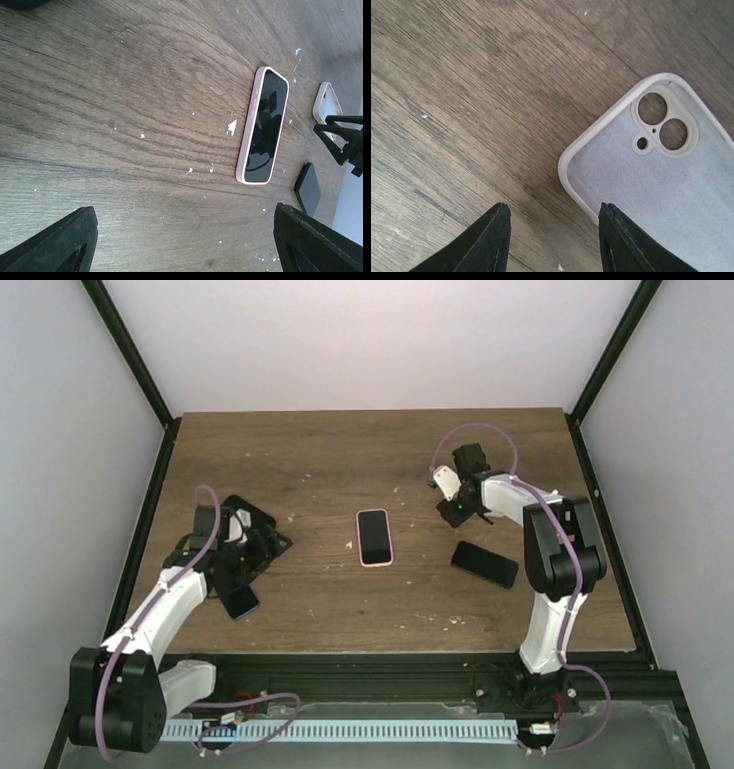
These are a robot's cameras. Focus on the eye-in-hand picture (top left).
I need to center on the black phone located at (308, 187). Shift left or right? right
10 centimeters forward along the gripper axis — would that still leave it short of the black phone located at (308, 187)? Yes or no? yes
